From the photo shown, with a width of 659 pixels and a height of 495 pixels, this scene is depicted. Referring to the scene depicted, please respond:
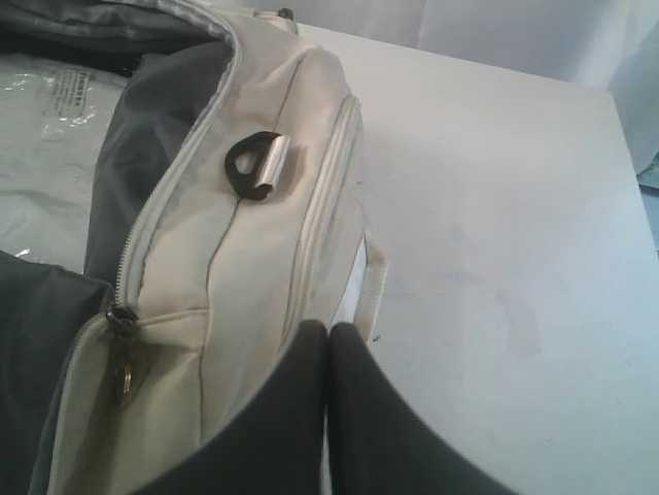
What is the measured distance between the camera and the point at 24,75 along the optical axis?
17.72 inches

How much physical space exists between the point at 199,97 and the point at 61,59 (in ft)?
0.704

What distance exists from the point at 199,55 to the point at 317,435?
332 millimetres

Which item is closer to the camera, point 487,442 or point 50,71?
point 487,442

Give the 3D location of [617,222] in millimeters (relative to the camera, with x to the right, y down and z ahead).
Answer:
(301, -3, 532)

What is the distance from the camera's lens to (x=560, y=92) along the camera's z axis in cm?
67.3

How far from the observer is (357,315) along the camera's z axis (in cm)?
40.2

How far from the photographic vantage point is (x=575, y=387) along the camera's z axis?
41.1cm

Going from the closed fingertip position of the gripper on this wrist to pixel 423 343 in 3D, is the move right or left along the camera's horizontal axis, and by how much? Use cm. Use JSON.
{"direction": "right", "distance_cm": 8.0}

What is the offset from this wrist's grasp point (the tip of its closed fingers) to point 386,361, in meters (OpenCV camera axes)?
(0.048, 0.078, 0.289)

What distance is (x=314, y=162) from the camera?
29.0cm

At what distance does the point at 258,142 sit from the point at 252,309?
0.367ft

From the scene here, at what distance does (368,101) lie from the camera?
62.1 cm

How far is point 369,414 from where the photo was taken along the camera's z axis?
0.260 feet

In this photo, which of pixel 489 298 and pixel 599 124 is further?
pixel 599 124

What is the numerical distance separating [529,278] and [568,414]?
4.88 inches

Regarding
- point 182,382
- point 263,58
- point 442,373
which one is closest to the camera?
point 182,382

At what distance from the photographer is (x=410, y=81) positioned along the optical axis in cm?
65.5

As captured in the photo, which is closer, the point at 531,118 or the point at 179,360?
the point at 179,360

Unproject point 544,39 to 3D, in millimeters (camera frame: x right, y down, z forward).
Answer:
(314, -268, 743)

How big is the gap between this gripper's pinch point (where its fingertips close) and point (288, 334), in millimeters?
128

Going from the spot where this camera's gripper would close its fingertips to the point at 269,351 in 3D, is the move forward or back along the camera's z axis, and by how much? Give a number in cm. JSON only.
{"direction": "forward", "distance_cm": 12.0}

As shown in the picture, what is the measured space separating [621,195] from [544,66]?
29.4cm

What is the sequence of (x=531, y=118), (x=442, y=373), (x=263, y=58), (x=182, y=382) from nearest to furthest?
1. (x=182, y=382)
2. (x=263, y=58)
3. (x=442, y=373)
4. (x=531, y=118)

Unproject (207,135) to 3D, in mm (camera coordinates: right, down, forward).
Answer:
(-71, -53, 300)

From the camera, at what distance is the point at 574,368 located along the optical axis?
0.421 meters

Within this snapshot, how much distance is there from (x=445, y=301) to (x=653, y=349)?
7.08 inches
